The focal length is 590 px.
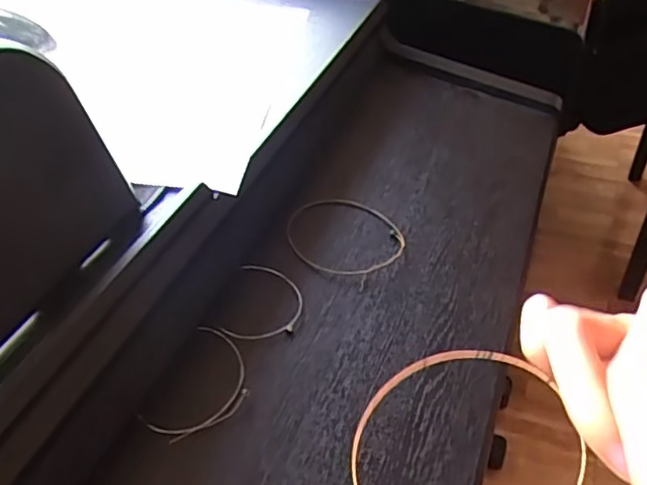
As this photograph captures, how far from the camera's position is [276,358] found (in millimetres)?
381

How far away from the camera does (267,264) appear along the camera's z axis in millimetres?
430

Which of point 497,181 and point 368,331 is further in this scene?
point 497,181

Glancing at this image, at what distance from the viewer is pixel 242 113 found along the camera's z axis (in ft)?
2.94

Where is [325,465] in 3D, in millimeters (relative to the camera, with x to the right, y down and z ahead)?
(1, 126, 336)

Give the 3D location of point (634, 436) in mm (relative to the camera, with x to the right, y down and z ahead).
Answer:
(90, 56, 169)

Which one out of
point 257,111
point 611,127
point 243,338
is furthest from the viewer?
point 611,127

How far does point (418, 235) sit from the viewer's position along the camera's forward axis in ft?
1.54

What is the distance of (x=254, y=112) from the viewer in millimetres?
863

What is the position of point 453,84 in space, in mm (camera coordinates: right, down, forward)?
(139, -170, 630)

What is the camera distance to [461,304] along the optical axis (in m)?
0.43

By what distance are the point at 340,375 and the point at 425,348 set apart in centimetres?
6.2

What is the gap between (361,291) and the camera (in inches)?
16.71

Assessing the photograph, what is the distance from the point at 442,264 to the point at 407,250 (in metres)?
0.03

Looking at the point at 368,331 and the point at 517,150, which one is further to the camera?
the point at 517,150

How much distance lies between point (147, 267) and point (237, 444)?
11.6cm

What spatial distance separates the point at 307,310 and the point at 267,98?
0.48 m

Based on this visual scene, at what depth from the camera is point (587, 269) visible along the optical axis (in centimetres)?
143.5

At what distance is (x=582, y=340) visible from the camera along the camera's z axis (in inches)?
7.51

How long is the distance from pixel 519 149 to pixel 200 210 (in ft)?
1.06

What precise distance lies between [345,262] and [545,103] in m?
0.33

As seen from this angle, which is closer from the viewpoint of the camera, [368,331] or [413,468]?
[413,468]

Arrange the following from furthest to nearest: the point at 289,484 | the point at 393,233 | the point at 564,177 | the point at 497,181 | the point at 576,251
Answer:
1. the point at 564,177
2. the point at 576,251
3. the point at 497,181
4. the point at 393,233
5. the point at 289,484
